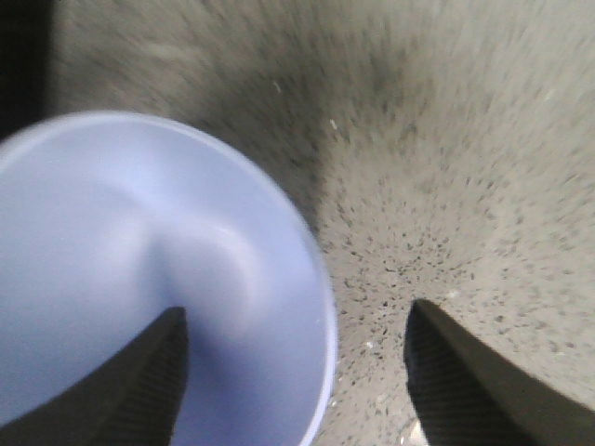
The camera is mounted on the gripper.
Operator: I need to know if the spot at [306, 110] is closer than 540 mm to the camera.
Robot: yes
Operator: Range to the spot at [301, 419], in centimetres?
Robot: 15.8
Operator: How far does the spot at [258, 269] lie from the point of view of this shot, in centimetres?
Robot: 21.2
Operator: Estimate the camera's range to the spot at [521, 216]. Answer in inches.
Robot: 8.2
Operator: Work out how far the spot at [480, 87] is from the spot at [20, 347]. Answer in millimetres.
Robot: 223
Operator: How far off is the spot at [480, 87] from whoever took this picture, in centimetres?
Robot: 21.1
